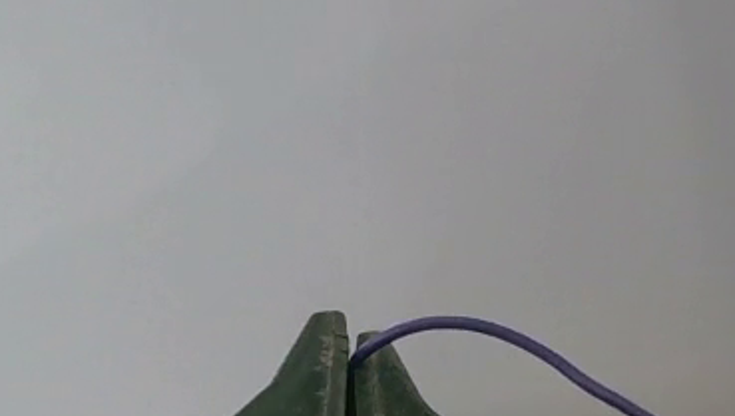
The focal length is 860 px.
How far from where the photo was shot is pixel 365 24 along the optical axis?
1.898ft

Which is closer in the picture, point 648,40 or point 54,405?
point 648,40

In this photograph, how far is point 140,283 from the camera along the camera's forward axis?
614 mm

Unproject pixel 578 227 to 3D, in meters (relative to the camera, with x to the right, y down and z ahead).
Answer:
(0.149, 0.014, 0.611)

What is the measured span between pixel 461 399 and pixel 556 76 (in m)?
0.244

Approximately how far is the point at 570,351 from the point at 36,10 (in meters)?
0.443

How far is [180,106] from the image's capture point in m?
0.587

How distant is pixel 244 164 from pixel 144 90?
0.083 meters

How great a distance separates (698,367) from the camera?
635 millimetres

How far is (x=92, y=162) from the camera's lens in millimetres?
594

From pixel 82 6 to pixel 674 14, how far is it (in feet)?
1.293

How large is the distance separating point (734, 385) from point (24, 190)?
1.752 ft

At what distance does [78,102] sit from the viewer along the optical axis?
1.919ft

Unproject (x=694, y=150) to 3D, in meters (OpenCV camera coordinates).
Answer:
(0.226, -0.040, 0.599)

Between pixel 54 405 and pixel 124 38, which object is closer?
pixel 124 38

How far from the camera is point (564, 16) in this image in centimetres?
57.9

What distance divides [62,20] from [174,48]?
76 mm

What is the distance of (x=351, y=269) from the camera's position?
61.5cm

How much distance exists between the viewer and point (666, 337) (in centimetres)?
63.0

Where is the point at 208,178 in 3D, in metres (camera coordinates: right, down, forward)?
(-0.111, -0.020, 0.598)
